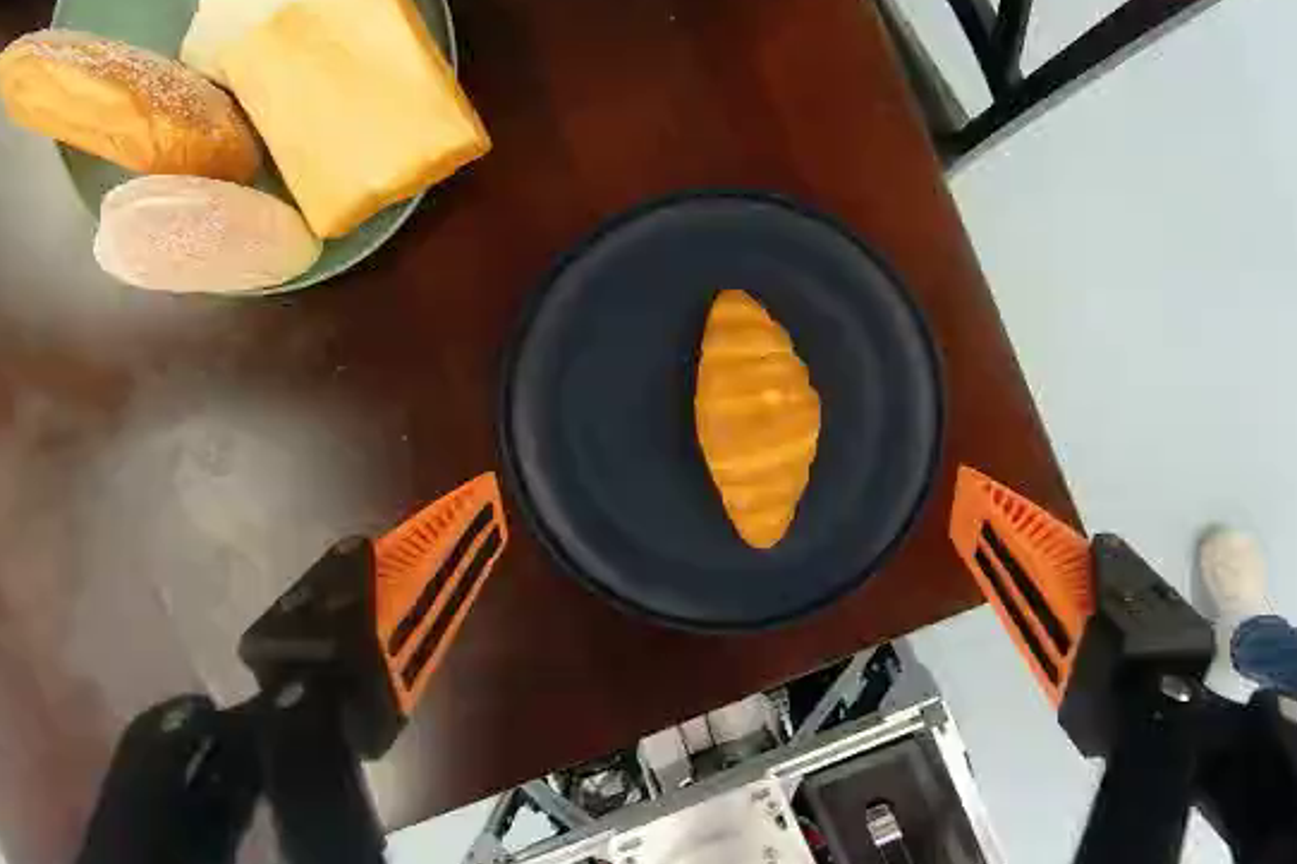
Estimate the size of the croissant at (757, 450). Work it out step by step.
True size ≈ 13.7 cm
Opposite edges: (757, 302), (757, 546)
Size in pixels = 546 − 302 = 244 px
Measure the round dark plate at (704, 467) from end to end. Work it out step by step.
True size ≈ 25.9 cm
Opposite edges: (652, 617), (797, 204)
Size in pixels = √((797 − 652)² + (617 − 204)²) = 438 px
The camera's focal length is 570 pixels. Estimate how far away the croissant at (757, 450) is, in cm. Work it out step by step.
Depth = focal length × true size / size in pixels = 570 × 13.7 / 244 = 32.0 cm
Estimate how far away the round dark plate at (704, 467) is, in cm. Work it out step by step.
Depth = focal length × true size / size in pixels = 570 × 25.9 / 438 = 33.7 cm
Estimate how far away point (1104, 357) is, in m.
1.064
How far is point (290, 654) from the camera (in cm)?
10.3
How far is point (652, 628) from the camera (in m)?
0.357
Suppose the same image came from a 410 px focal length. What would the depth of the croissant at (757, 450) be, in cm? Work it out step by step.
Depth = focal length × true size / size in pixels = 410 × 13.7 / 244 = 23.0 cm
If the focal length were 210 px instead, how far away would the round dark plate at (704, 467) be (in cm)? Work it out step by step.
Depth = focal length × true size / size in pixels = 210 × 25.9 / 438 = 12.4 cm
